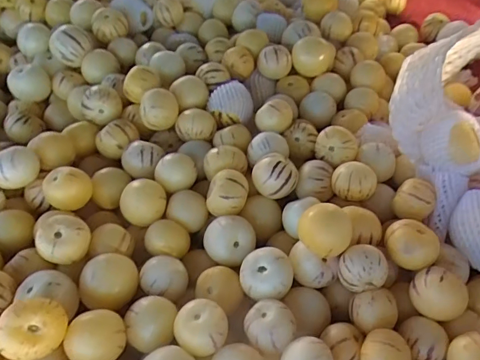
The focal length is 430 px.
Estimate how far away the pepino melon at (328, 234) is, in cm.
47.4
